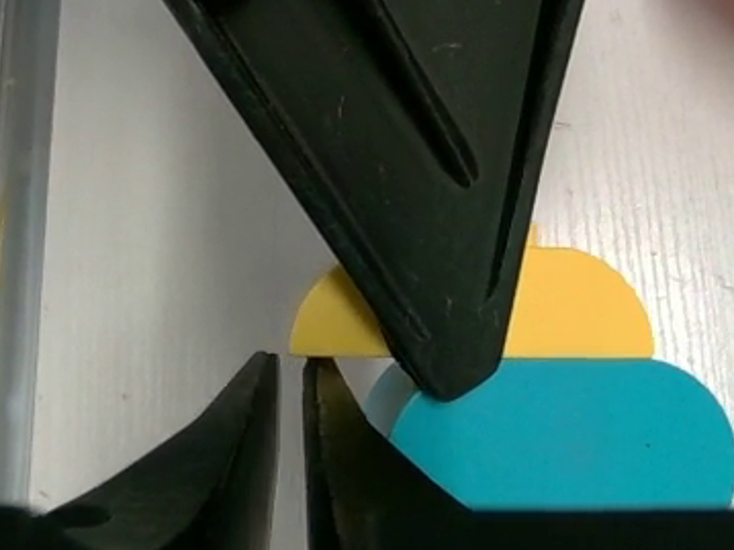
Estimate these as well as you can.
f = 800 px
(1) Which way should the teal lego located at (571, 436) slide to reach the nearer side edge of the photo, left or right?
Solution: Right.
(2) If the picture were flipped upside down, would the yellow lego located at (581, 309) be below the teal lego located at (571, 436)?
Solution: Yes.
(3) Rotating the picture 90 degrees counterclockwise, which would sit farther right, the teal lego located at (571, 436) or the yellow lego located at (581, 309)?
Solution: The teal lego.
